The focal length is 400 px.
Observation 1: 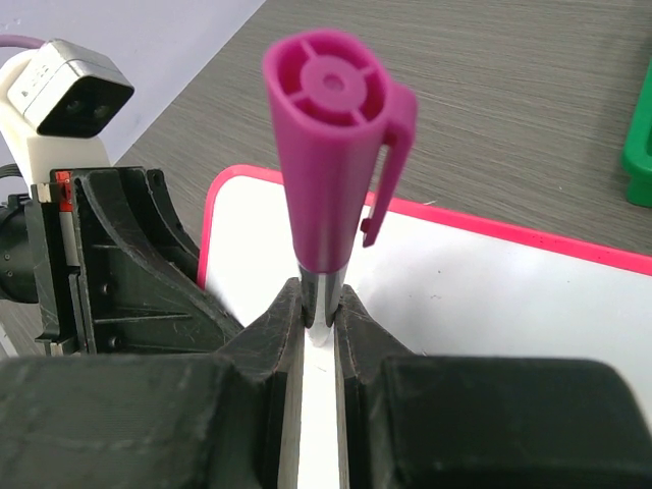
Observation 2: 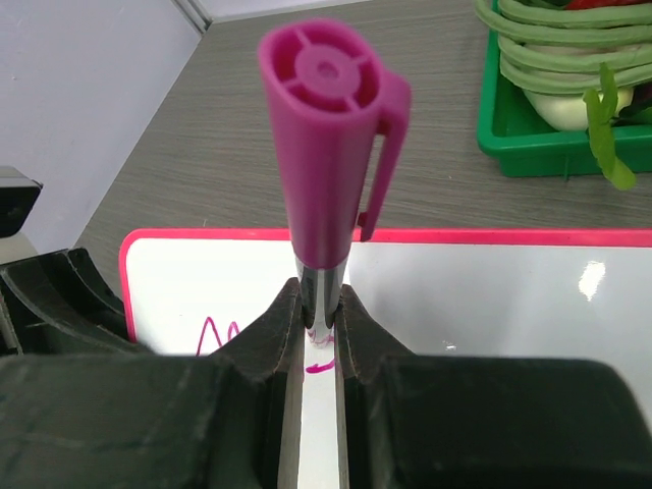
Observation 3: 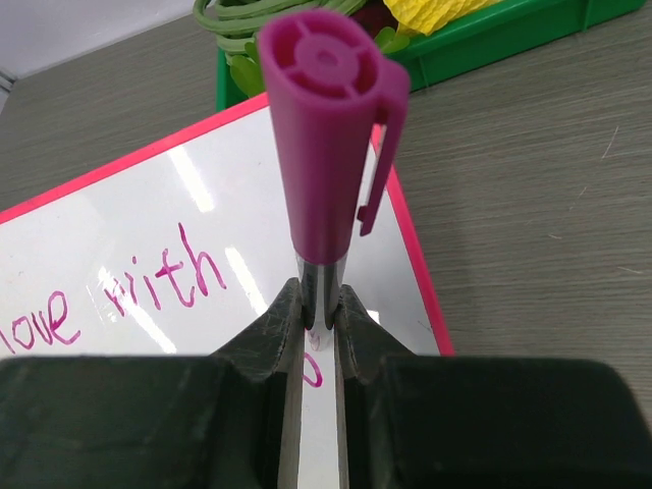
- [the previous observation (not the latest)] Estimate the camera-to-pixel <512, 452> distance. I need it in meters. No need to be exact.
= 0.03
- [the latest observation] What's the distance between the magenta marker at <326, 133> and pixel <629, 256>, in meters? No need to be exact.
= 0.28
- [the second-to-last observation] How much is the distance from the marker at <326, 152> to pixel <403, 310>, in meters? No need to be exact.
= 0.13
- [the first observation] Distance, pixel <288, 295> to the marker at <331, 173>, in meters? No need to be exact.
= 0.08
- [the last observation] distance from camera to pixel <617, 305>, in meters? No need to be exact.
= 0.24
